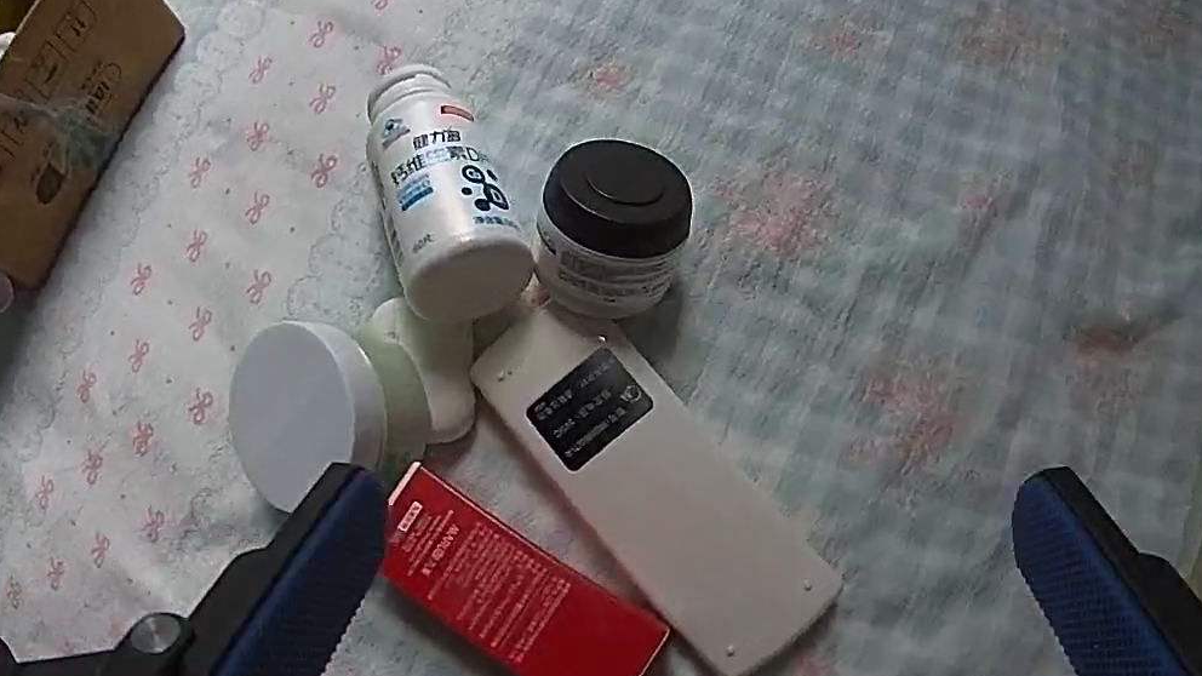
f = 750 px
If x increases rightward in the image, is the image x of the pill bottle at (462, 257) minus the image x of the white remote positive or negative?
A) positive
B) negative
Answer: B
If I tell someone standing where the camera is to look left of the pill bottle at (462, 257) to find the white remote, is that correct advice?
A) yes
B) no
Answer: B
